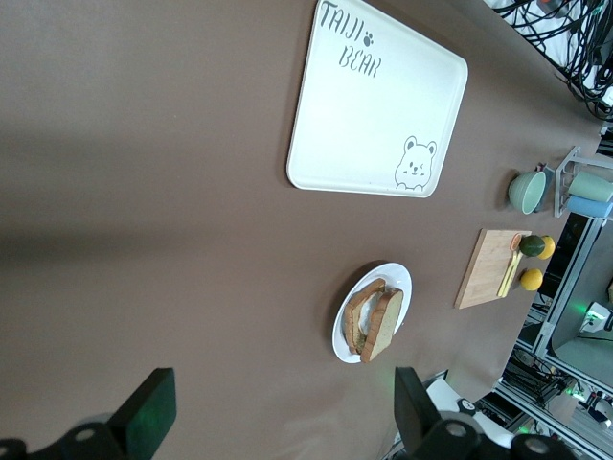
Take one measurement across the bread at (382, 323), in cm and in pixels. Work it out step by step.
True size ≈ 14.4 cm
Opposite edges: (371, 359), (393, 289)
Apparent size = √((393 − 371)² + (359 − 289)²) = 73 px
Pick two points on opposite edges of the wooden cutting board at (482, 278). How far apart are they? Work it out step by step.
True size ≈ 24.5 cm
Opposite edges: (469, 306), (506, 230)
Apparent size = √((506 − 469)² + (306 − 230)²) = 85 px
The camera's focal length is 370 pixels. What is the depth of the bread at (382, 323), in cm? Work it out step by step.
Depth = focal length × true size ÷ apparent size = 370 × 14.4 ÷ 73 = 73.0 cm
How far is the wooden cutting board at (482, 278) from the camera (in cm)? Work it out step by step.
Depth = focal length × true size ÷ apparent size = 370 × 24.5 ÷ 85 = 106.6 cm
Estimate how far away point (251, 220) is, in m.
0.522
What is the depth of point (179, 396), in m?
0.547
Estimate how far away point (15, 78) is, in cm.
31.8
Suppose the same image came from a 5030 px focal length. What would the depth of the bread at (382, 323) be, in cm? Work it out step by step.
Depth = focal length × true size ÷ apparent size = 5030 × 14.4 ÷ 73 = 992.2 cm
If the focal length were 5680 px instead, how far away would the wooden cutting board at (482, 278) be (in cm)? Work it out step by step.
Depth = focal length × true size ÷ apparent size = 5680 × 24.5 ÷ 85 = 1637.2 cm
